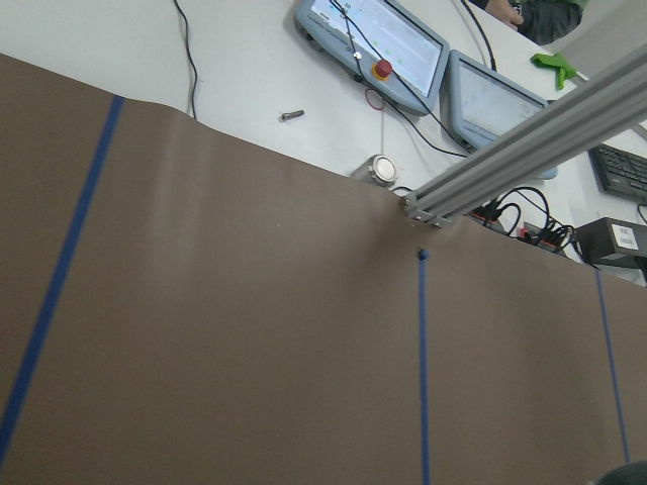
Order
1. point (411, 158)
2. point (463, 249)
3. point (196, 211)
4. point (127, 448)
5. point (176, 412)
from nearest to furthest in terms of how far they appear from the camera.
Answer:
point (127, 448) → point (176, 412) → point (196, 211) → point (463, 249) → point (411, 158)

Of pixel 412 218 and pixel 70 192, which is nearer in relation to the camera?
pixel 70 192

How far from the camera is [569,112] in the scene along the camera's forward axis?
0.440 m

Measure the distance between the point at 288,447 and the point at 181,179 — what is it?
28.0 centimetres

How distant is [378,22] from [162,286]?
0.672m

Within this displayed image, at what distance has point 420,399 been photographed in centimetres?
54.2

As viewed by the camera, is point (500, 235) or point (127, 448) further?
point (500, 235)

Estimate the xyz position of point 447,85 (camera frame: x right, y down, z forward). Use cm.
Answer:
(24.5, -31.9, 93.6)

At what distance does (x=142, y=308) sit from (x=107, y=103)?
8.04 inches

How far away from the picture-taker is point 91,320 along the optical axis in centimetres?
38.5

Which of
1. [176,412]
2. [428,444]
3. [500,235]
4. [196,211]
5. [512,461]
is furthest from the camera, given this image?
[500,235]

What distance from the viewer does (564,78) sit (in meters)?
1.202

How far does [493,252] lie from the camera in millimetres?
715

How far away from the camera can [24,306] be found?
14.29 inches

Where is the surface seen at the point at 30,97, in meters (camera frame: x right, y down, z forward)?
(-0.263, -0.133, 0.419)

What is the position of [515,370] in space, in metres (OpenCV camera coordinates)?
(0.264, 0.173, 0.649)

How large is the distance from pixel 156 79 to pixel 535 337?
647 mm

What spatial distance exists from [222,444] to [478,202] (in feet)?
1.254

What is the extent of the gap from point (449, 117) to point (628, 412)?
60.0cm

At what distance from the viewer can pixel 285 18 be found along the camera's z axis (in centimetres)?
79.3

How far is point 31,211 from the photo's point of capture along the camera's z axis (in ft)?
1.275

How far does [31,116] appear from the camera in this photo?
414 millimetres
